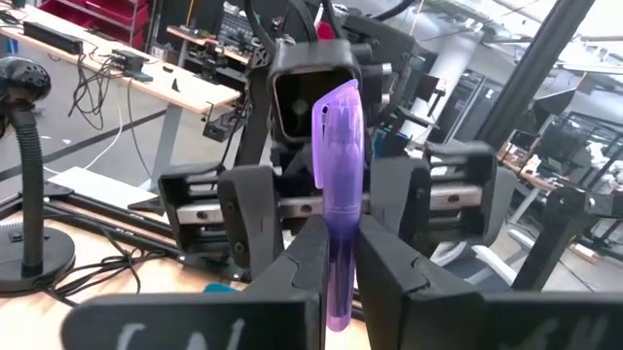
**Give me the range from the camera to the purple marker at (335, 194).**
It's about 3.8 in away.

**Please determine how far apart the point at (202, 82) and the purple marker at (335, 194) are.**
approx 92.5 in

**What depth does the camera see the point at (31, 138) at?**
Somewhere near 15.6 in.

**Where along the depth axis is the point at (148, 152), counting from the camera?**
Estimated at 100.7 in.

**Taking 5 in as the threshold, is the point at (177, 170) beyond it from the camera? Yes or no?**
Yes

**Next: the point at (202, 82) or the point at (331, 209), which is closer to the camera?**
The point at (331, 209) is the nearer one.

